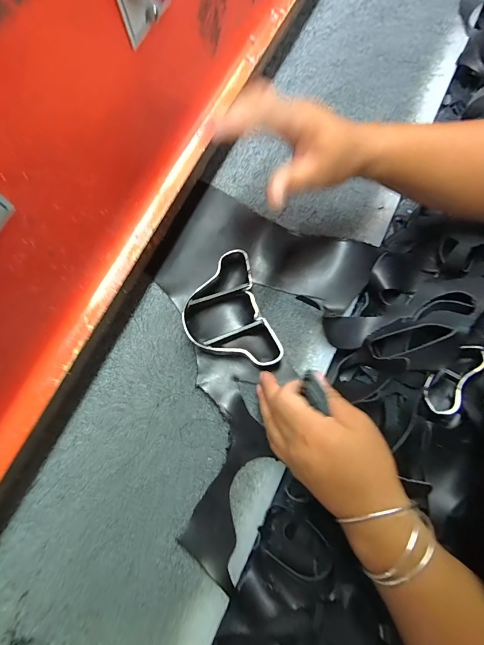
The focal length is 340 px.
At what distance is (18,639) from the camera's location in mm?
318

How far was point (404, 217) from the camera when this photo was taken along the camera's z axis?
0.452m

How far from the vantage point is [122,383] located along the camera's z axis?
38.1cm

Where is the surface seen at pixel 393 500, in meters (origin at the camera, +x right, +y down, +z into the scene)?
(0.112, 0.132, 0.259)

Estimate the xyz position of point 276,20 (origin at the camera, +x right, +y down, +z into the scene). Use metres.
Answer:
(0.043, -0.385, 0.425)

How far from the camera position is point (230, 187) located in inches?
17.39

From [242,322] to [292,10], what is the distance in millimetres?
411

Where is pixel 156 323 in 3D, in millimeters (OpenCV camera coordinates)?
(-101, 1, 396)

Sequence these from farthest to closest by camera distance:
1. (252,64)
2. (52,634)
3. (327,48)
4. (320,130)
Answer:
(327,48) → (252,64) → (52,634) → (320,130)

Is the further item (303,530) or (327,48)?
(327,48)

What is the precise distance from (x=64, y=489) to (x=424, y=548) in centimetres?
33.1

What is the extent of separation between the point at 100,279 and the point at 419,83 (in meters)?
0.508

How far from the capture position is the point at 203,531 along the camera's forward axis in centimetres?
33.6

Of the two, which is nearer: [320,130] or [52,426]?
[320,130]

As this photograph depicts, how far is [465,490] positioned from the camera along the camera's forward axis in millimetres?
333

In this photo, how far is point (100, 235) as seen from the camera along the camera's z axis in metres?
0.315

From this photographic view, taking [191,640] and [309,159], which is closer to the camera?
[309,159]

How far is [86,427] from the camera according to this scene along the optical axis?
36.9 centimetres

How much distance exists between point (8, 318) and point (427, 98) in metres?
0.572

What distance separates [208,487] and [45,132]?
33.5 centimetres

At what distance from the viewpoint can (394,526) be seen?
0.848 ft

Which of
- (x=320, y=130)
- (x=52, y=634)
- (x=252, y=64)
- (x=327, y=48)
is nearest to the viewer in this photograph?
(x=320, y=130)

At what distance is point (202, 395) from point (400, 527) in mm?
210
